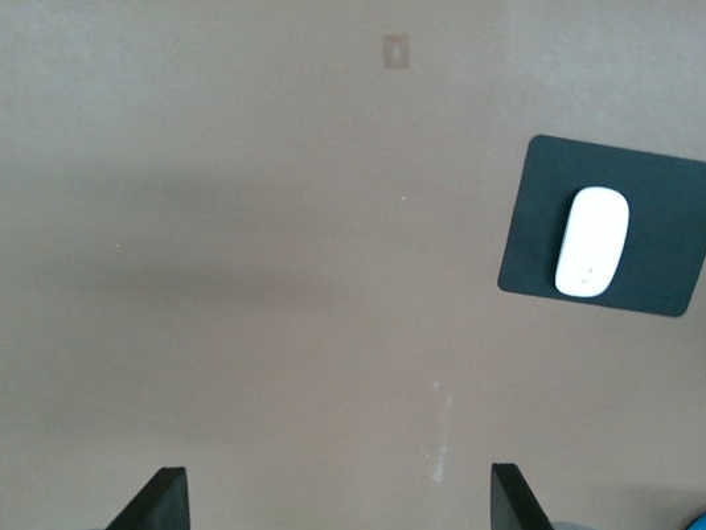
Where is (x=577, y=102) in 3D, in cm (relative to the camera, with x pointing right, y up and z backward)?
(21.3, 15.4, -47.9)

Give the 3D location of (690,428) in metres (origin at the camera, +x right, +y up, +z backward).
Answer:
(0.388, -0.188, -0.562)

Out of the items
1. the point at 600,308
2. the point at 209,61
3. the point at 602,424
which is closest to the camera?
the point at 209,61

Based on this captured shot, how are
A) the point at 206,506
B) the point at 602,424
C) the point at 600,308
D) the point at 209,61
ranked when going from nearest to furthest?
the point at 209,61, the point at 600,308, the point at 602,424, the point at 206,506

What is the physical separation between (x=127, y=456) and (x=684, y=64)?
28.78 inches

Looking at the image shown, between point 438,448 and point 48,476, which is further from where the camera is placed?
point 48,476

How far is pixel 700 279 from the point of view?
0.516 meters

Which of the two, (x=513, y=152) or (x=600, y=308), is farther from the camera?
(x=600, y=308)

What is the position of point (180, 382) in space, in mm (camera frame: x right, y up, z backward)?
(-196, -134, -588)

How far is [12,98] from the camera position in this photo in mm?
515

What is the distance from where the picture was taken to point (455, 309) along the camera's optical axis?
0.543 m

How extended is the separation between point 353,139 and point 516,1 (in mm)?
191

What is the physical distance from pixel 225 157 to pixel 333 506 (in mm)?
430

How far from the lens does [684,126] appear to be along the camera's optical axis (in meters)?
0.478

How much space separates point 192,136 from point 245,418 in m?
0.317

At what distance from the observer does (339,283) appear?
54.3 centimetres

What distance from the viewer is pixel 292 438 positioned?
0.598 meters

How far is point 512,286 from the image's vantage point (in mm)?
532

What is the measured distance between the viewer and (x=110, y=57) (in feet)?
1.634

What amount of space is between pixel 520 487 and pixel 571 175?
433 millimetres

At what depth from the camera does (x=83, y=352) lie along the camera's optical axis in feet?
1.919

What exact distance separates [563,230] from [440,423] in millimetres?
255

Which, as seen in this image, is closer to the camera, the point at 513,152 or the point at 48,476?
the point at 513,152
